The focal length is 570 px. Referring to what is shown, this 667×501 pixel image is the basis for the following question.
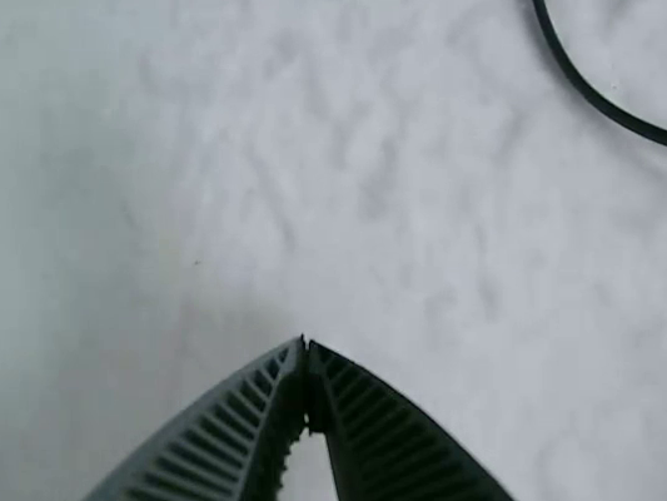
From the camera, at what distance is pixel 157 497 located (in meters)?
0.08

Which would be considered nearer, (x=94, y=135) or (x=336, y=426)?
(x=336, y=426)

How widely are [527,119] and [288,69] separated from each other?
6.5cm

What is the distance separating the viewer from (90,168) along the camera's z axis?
0.510 ft

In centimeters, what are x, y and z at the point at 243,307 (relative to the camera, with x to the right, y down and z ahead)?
(-2.3, 1.4, 14.4)

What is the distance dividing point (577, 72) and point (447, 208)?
0.05m

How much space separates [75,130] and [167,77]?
30 mm

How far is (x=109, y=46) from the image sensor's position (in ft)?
0.53

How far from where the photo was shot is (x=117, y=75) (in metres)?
0.16

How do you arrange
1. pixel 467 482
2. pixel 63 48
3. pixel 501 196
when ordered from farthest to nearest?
pixel 63 48 > pixel 501 196 > pixel 467 482

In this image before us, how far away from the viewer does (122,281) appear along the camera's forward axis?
0.487ft

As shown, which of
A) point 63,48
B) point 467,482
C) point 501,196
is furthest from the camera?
point 63,48

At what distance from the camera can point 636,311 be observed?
13.5 centimetres

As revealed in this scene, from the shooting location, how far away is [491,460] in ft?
0.43

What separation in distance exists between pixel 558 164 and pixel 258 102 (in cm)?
8.0

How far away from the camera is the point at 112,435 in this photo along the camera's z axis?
14.1 cm

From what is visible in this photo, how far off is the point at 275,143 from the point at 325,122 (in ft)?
0.05

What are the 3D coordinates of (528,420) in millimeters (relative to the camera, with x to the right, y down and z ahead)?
(45, 39, 133)

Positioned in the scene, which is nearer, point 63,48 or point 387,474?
point 387,474

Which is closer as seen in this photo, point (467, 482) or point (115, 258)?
point (467, 482)

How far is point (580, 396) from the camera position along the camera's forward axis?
133 millimetres

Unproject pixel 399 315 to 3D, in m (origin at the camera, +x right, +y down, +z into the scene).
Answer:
(0.016, 0.016, 0.140)

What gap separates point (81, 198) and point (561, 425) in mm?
134
